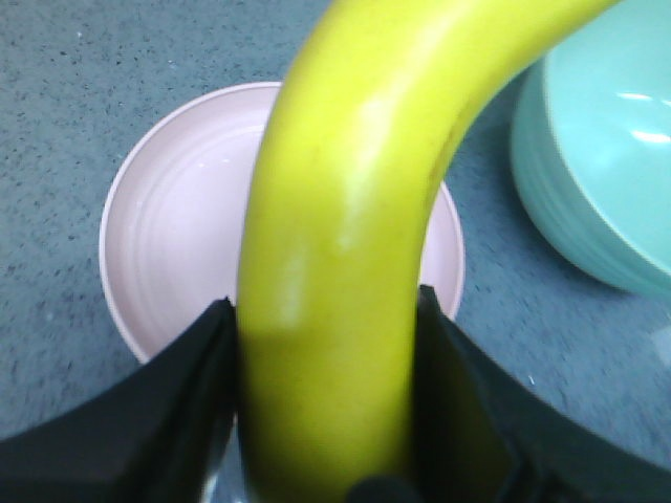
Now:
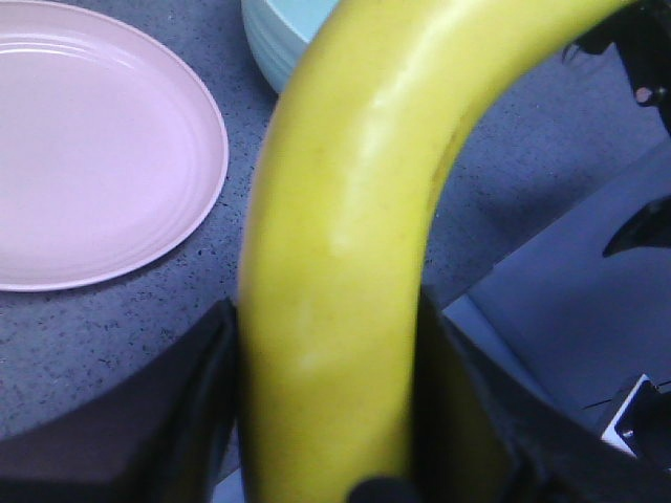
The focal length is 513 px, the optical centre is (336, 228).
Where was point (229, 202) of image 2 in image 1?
hidden
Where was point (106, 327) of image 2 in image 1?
hidden
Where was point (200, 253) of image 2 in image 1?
hidden
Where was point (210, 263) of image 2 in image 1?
hidden
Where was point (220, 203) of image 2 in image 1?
hidden
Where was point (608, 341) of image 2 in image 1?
out of view
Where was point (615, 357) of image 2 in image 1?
out of view
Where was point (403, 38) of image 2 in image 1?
moved
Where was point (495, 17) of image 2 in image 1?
moved
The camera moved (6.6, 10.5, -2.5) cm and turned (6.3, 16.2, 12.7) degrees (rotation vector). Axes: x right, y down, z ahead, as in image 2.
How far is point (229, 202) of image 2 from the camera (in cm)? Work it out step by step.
Match in image 1: hidden, so can't triangulate
Depth by eye: about 33.7 cm
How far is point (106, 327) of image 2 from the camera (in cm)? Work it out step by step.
Match in image 1: hidden, so can't triangulate
Depth by eye: about 27.0 cm
